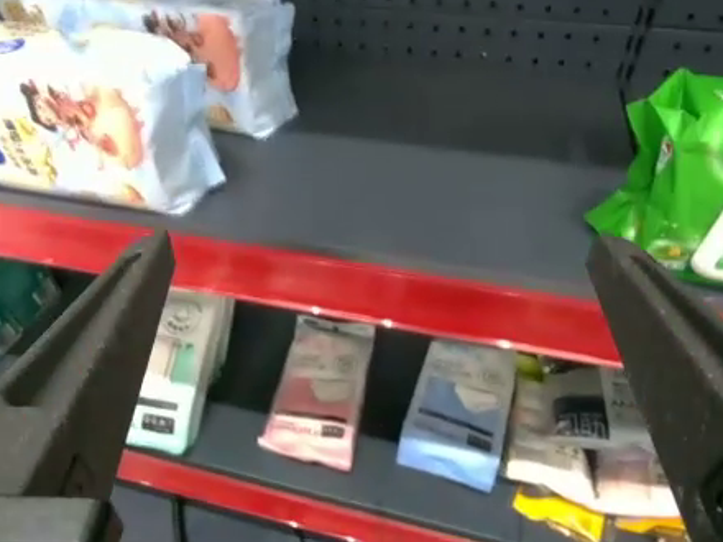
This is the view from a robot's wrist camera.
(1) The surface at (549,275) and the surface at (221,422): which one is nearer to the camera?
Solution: The surface at (549,275)
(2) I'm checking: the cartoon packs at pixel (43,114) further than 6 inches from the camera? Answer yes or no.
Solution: Yes
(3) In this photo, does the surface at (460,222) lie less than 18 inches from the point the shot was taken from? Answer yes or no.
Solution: Yes
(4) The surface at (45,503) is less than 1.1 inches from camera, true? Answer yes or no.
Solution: No
